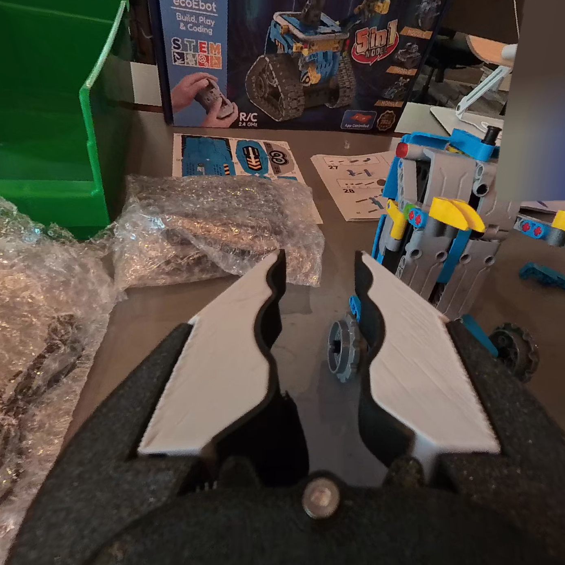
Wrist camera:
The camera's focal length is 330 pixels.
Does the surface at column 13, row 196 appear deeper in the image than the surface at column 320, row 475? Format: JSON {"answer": true}
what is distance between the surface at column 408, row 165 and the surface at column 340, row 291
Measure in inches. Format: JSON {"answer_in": 4.2}
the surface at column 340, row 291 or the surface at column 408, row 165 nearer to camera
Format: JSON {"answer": "surface at column 408, row 165"}
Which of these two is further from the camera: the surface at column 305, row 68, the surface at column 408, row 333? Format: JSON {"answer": "surface at column 305, row 68"}
